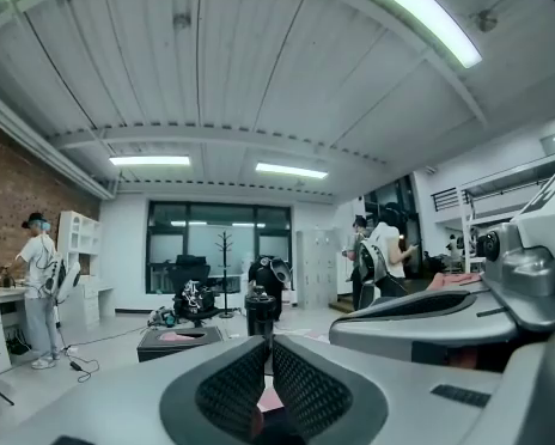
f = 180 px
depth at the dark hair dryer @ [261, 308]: 1.4 ft
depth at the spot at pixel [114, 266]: 9.5 ft
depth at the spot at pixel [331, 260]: 13.2 ft
